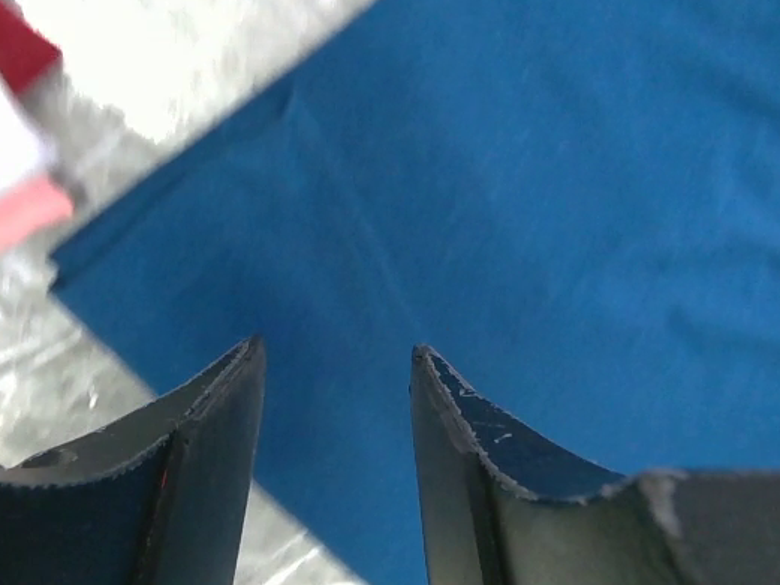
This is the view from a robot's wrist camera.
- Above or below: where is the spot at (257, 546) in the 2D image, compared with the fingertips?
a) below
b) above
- a
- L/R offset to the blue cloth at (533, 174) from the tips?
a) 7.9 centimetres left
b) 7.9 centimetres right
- b
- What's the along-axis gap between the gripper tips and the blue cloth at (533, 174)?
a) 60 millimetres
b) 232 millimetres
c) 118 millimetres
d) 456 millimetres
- c
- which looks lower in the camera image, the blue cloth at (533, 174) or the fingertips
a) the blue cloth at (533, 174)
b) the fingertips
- b
